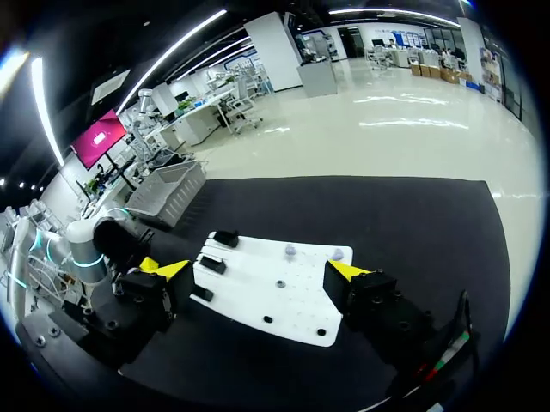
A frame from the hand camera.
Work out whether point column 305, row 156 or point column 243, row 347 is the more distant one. point column 305, row 156
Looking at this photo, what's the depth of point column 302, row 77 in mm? 2997 mm
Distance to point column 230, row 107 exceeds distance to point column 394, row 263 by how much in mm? 2819 mm
